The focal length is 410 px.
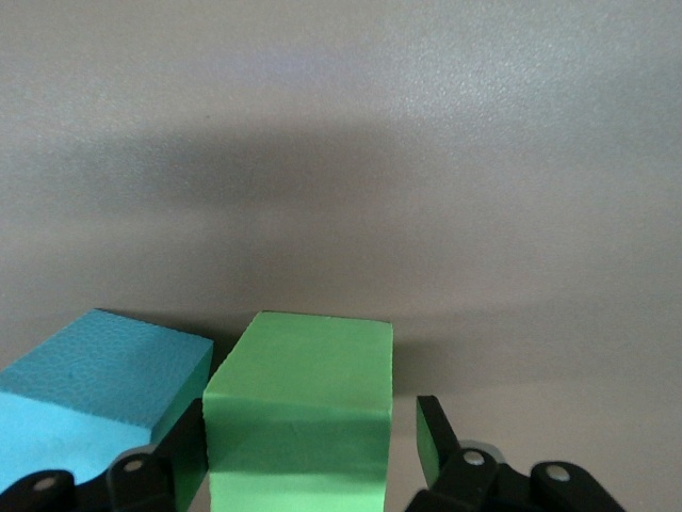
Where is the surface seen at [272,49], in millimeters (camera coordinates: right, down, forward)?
(-26, -75, 149)

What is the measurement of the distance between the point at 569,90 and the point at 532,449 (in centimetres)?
16.0

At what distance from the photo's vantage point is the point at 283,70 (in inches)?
5.94

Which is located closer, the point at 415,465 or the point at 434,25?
the point at 434,25

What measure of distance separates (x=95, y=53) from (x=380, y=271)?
0.452ft

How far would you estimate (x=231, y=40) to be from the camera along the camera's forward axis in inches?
5.85

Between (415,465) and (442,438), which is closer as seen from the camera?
(442,438)

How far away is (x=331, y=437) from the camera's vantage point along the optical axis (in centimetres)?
12.5

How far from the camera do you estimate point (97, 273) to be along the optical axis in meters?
0.18

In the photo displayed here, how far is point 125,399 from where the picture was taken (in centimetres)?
14.5

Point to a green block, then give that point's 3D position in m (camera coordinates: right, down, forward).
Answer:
(298,427), at (-0.014, 0.051, 0.125)

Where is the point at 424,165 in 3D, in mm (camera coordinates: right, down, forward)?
(31, -35, 158)

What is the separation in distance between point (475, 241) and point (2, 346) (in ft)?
0.74

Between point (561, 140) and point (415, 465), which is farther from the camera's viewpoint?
point (415, 465)

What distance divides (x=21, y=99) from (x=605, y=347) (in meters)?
0.26

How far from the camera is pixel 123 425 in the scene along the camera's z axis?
0.441ft

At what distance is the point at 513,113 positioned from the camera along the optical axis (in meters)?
0.15

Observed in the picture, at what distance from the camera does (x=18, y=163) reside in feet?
0.55
